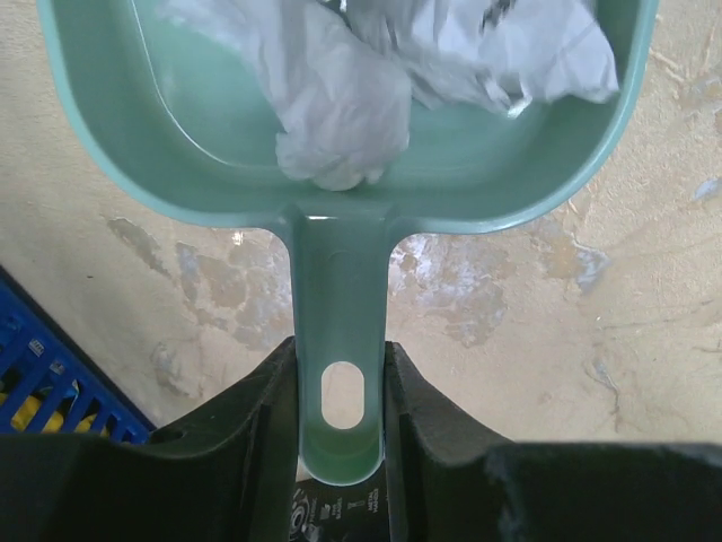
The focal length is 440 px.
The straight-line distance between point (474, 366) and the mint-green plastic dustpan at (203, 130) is 6 inches.
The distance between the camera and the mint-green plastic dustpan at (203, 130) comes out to 5 inches.
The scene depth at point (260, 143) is 5 inches.
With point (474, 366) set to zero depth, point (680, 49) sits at -4 inches.
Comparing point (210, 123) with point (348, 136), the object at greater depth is point (210, 123).
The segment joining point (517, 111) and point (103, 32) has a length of 5 inches.
